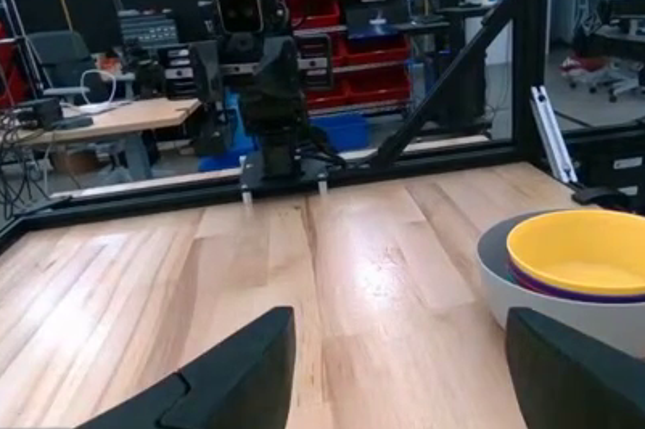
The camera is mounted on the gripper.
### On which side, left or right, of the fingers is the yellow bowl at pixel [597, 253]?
right

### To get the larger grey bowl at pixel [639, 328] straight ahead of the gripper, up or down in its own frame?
down

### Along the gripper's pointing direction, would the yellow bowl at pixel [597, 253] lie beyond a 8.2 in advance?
yep

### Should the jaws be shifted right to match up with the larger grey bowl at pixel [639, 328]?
yep

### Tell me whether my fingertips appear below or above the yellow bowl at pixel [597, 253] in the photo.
below

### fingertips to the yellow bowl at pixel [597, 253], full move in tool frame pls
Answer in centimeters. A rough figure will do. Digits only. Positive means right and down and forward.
17, 9, 28

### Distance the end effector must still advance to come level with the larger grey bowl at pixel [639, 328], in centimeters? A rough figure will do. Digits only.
19

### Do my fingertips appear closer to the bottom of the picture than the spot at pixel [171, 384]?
nope

